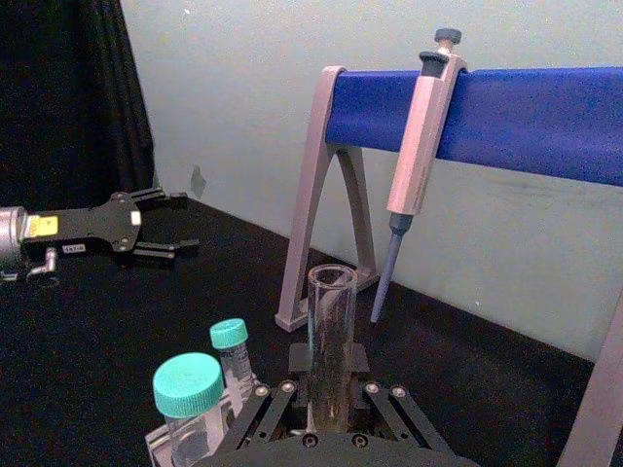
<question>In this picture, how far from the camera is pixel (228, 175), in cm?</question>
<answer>Roughly 74.8 cm from the viewpoint.</answer>
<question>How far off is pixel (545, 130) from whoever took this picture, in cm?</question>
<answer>Roughly 24.4 cm from the viewpoint.</answer>
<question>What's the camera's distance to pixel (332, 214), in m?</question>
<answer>Roughly 0.575 m from the viewpoint.</answer>
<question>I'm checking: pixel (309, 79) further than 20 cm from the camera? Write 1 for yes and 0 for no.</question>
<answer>1</answer>
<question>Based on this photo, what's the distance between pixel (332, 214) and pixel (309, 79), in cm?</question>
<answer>Roughly 19.4 cm.</answer>
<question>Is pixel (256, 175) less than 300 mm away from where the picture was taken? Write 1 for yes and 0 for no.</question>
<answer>0</answer>
